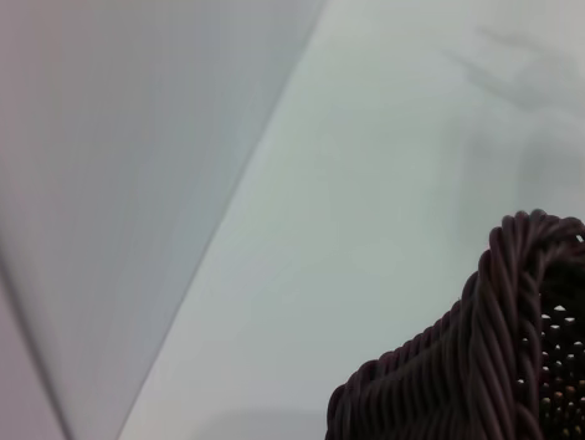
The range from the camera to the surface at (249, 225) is 54.1 centimetres.
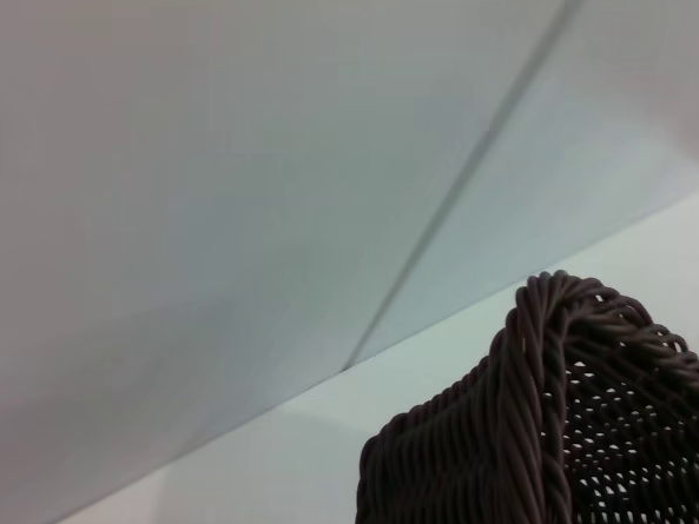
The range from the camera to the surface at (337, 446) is 43.3 centimetres.
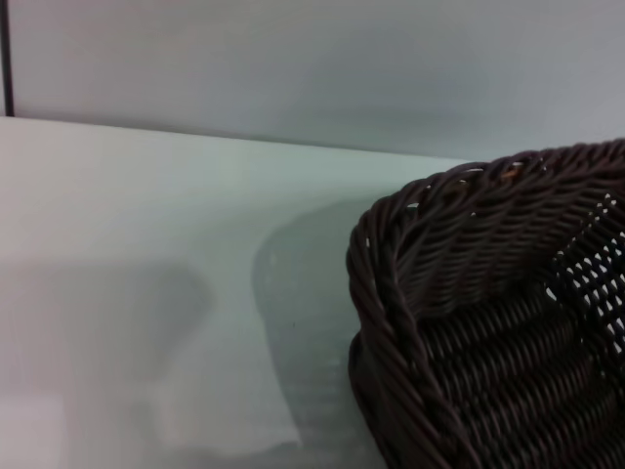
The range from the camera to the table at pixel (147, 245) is 28.7 centimetres.
